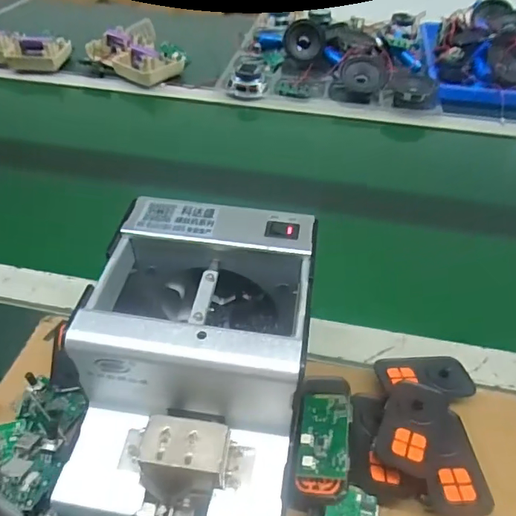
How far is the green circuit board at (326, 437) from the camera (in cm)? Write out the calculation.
Endpoints: (326, 394), (322, 478)
True size ≈ 5.6 cm
Size in the image = sqrt((326 - 322)^2 + (478 - 394)^2) = 84 px
Focal length ≈ 480 px
Distance from the camera = focal length * true size / size in the image = 480 * 5.6 / 84 = 32.0 cm
